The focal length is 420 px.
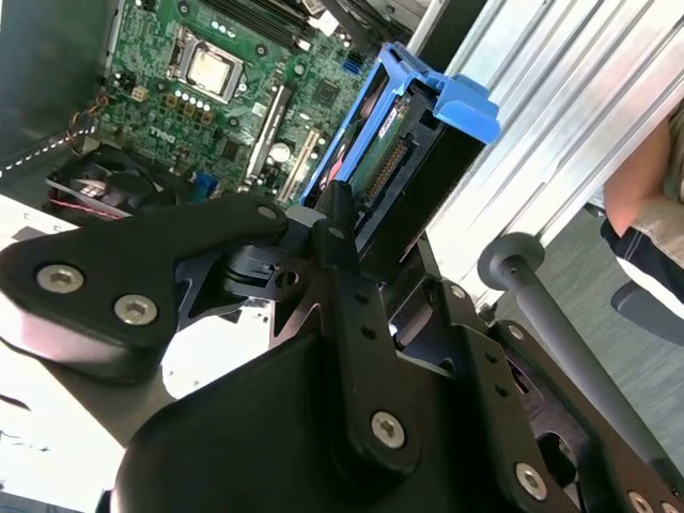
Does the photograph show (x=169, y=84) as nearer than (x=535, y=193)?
Yes

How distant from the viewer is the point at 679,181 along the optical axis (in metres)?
0.597

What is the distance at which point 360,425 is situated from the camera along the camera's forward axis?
0.209 ft

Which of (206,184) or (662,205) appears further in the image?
(662,205)

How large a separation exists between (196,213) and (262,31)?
34.5cm

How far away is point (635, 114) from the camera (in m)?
0.433

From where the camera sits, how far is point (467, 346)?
9.6cm

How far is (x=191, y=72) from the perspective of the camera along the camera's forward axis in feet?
1.307

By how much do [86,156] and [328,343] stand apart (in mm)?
367

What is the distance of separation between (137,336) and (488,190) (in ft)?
1.546

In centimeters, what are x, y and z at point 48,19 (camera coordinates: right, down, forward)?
(-21.2, -17.0, 30.3)

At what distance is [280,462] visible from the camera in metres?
0.061

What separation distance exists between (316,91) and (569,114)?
26.3 centimetres

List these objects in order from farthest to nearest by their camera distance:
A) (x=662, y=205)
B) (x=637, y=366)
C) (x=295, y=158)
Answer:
(x=637, y=366) > (x=662, y=205) > (x=295, y=158)

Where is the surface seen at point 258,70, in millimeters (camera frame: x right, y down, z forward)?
(-79, -176, 402)

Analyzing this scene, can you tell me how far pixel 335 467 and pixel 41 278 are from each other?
5.4 cm

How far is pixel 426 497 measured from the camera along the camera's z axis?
6.6cm

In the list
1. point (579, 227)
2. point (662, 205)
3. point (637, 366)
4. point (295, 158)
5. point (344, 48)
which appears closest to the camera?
point (344, 48)

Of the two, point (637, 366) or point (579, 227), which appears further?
point (637, 366)

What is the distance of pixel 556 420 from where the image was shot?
10.0cm

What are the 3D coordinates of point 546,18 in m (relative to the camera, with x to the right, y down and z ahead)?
(0.193, -0.221, 0.392)

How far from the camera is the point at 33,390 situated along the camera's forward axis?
0.212 feet

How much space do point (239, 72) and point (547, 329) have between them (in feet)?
1.350
